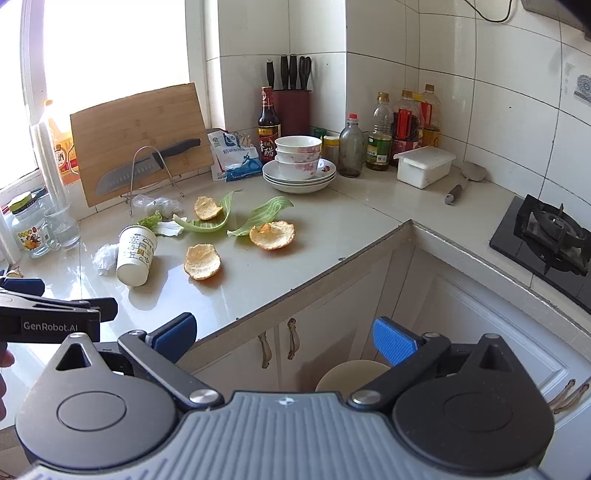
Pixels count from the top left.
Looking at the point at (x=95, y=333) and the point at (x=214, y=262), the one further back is the point at (x=214, y=262).
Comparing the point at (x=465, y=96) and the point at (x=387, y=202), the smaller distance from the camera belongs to the point at (x=387, y=202).
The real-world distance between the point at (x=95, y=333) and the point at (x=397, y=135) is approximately 87.1 centimetres.
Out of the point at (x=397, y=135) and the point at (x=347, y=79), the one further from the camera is the point at (x=397, y=135).
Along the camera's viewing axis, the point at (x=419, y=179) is 66.1 centimetres out.
